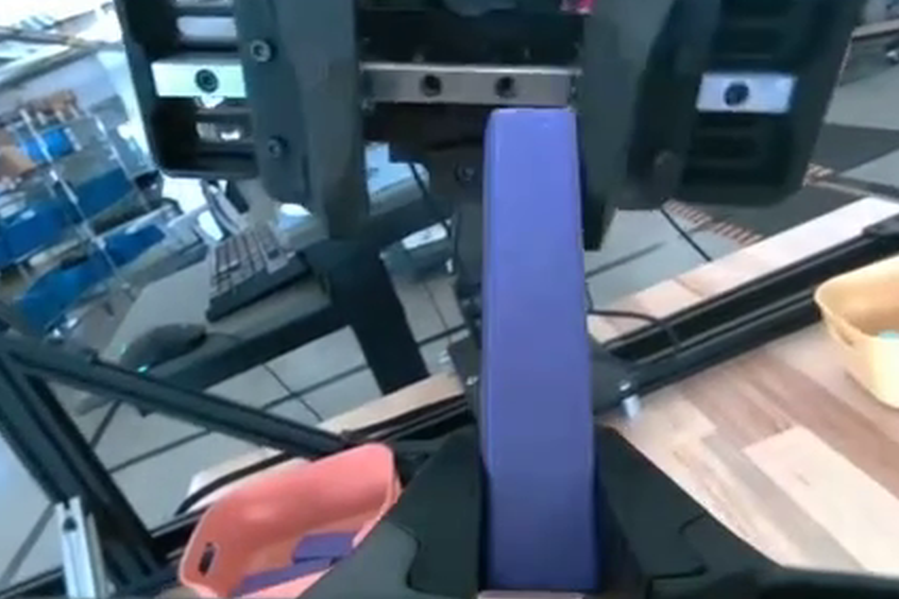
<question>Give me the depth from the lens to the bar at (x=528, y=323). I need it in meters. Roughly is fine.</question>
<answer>about 0.10 meters</answer>
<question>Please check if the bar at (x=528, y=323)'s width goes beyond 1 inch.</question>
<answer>nope</answer>
